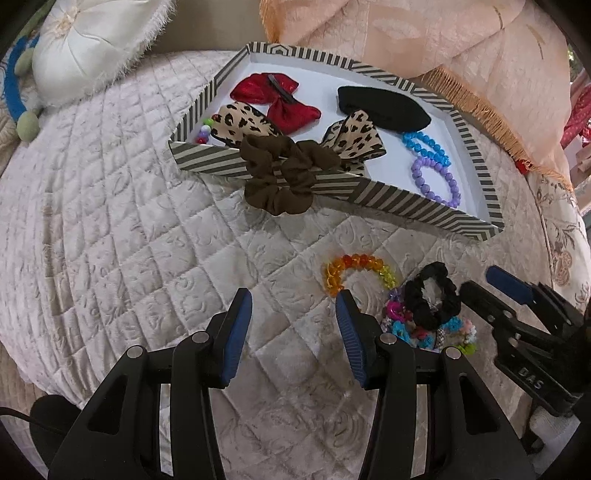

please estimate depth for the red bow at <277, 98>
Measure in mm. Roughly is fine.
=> 198 mm
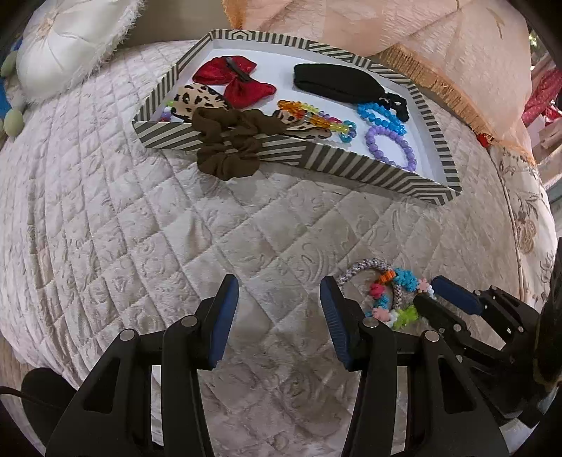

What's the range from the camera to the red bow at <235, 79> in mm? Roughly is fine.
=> 190 mm
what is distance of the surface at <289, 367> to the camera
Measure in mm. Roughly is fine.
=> 125 mm
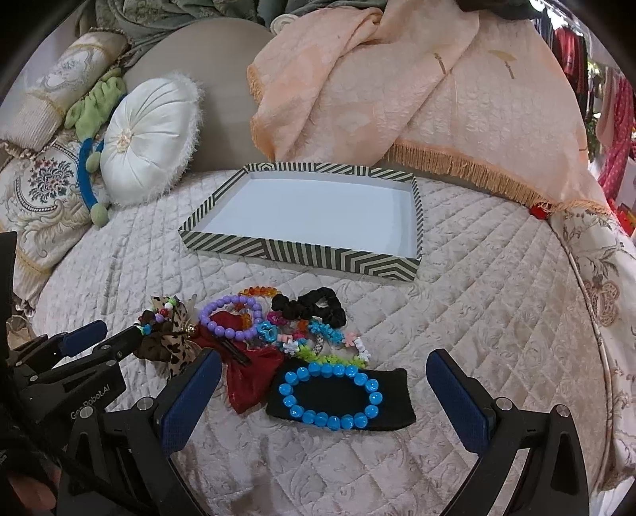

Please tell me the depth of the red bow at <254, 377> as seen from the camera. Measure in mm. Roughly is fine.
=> 185 mm
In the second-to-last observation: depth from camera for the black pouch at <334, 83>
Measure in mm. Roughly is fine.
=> 208 mm
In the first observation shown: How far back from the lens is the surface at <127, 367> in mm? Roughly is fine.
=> 54 mm
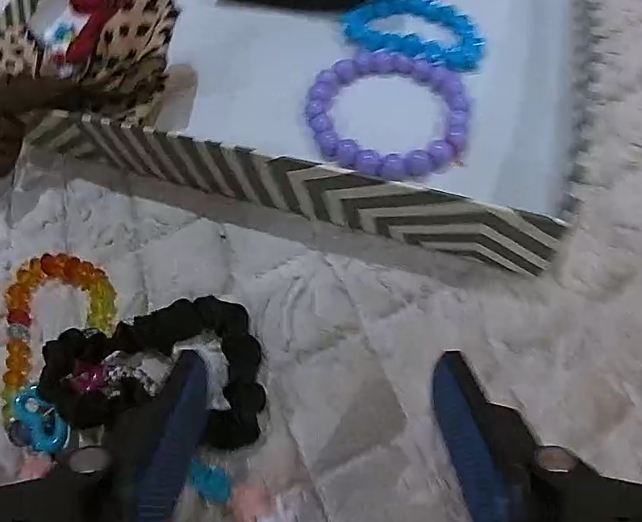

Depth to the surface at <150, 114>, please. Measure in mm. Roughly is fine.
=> 203 mm
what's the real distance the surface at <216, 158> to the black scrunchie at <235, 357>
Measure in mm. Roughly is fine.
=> 65 mm
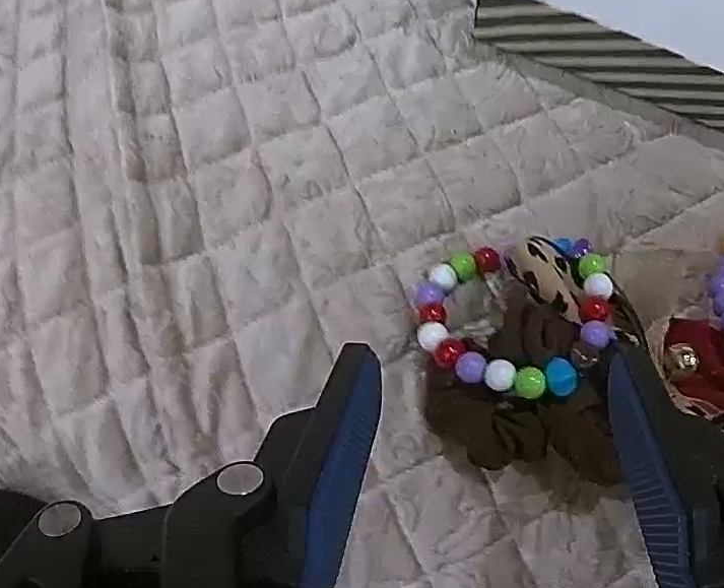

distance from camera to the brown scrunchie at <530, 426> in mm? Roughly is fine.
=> 188 mm
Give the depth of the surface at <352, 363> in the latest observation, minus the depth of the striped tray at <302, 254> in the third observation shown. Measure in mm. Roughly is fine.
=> -180 mm
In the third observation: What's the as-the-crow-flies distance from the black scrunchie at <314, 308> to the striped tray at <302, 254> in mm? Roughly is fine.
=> 87 mm
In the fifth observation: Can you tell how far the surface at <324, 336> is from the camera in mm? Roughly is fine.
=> 220 mm
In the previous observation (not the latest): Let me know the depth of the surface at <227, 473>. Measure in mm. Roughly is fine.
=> 129 mm
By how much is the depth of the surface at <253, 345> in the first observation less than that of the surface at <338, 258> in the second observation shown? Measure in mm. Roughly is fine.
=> 28 mm
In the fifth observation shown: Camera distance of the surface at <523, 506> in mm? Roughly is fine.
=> 196 mm
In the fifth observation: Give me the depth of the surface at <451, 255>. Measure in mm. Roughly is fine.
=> 230 mm
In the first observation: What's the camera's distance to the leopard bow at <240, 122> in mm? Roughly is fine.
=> 156 mm
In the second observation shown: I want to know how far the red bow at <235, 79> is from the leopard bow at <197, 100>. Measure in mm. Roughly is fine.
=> 73 mm
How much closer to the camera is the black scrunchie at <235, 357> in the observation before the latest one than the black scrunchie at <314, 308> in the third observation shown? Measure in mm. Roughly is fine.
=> 86 mm
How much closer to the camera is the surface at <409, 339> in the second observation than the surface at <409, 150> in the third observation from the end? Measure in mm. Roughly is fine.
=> 354 mm
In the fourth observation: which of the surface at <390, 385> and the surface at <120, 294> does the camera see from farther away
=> The surface at <120, 294>
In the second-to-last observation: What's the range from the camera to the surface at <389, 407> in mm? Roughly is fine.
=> 144 mm
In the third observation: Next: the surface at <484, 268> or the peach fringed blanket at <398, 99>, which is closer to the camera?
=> The surface at <484, 268>
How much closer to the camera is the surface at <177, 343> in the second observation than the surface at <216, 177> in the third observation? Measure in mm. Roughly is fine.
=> 502 mm
